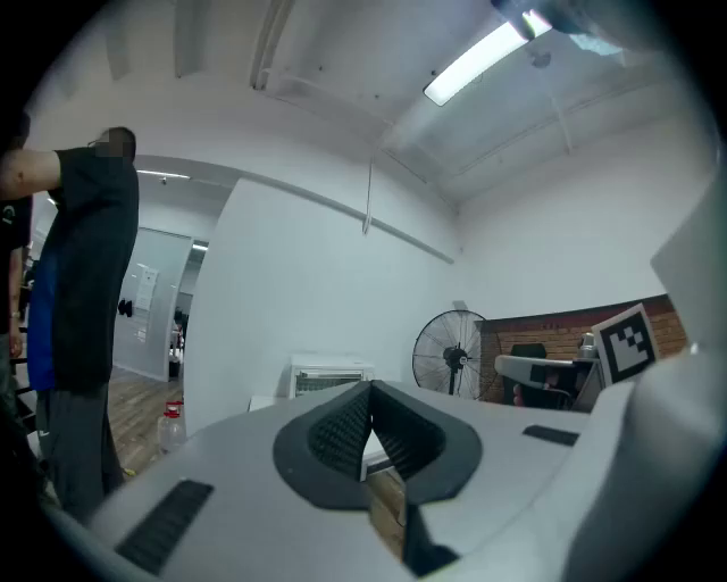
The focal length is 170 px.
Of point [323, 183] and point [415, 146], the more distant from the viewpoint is point [415, 146].
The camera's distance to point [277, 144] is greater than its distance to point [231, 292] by 188 millimetres.
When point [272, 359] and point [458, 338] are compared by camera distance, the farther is point [458, 338].
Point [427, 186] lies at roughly 1901 millimetres from the camera.
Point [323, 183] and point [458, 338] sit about 1678 millimetres from each other.
